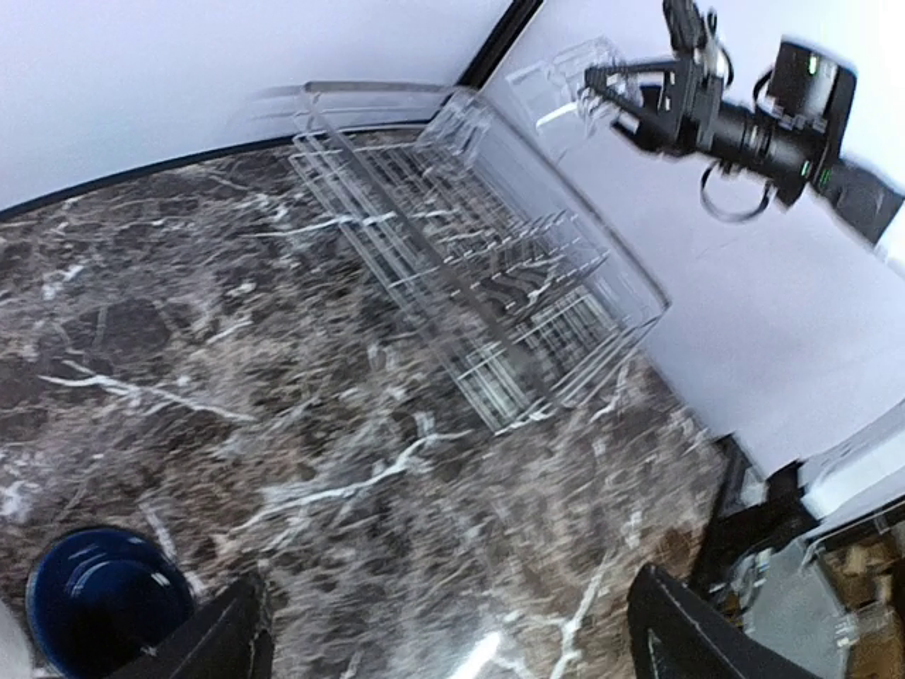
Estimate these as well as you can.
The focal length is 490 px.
In the gripper frame, the navy mug seen at column 105, row 597's up/down displacement from the approach line is 5.7 inches down.
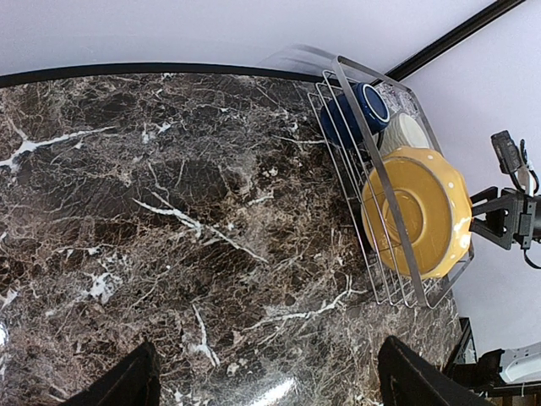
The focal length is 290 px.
In the gripper frame, the navy mug seen at column 374, row 109's up/down displacement from the approach line is 2.1 inches up.
